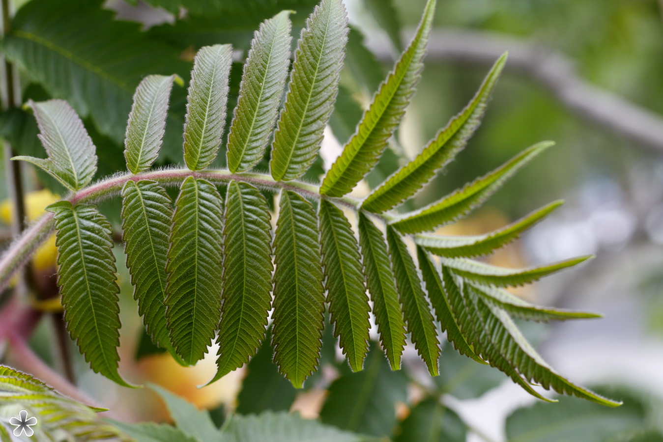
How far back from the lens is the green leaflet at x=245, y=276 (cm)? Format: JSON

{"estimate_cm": 30.7}

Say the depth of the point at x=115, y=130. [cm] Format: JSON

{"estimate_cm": 41.5}

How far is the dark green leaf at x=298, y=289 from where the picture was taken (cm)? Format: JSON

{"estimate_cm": 31.4}

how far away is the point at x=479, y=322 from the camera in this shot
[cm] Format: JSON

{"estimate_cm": 31.0}

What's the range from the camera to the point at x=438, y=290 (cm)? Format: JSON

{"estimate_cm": 32.3}

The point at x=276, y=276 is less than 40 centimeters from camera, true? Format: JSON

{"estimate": true}

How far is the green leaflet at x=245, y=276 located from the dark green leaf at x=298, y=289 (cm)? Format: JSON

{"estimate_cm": 2.1}

